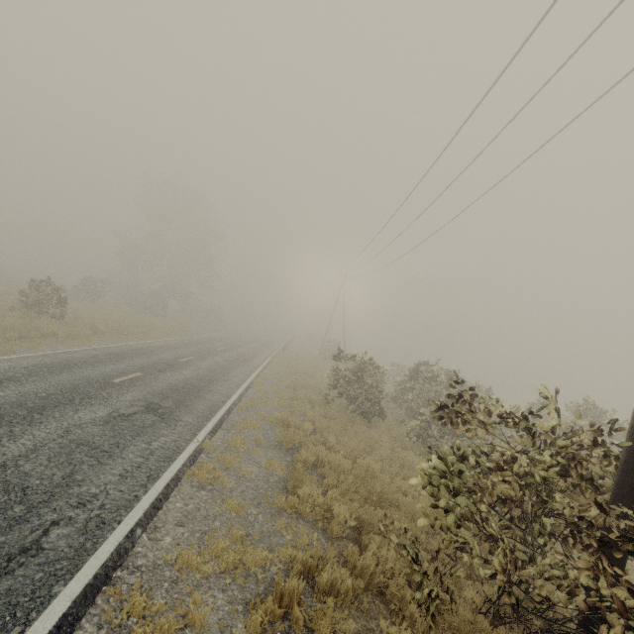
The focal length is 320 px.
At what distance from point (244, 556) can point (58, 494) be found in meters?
2.97

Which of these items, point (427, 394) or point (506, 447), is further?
point (427, 394)

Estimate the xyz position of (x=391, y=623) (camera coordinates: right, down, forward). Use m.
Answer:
(1.07, 4.41, 4.55)

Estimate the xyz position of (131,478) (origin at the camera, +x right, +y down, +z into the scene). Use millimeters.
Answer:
(-3353, 2924, 5723)

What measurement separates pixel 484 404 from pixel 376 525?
11.1 feet

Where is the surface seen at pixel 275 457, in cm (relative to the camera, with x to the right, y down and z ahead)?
(-112, 382, 865)

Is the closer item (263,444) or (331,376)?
(263,444)

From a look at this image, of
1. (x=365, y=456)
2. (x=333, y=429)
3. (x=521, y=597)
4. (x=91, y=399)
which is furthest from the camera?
(x=333, y=429)

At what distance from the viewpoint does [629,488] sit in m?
3.91

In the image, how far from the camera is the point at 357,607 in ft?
14.9

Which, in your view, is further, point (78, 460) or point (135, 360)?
point (135, 360)

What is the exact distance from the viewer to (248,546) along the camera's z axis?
4953mm

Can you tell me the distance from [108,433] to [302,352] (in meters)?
34.1

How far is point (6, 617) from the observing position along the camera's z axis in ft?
10.1

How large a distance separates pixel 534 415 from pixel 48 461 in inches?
306

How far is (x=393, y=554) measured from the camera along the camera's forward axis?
5.19 metres

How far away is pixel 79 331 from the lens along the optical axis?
1633cm

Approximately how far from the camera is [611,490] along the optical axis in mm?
4105

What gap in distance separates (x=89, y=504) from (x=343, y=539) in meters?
4.33

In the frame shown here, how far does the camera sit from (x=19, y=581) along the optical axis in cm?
343

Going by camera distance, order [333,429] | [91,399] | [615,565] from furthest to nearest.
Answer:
[333,429] → [91,399] → [615,565]

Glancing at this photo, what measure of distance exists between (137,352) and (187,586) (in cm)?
1404

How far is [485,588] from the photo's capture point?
17.2 ft
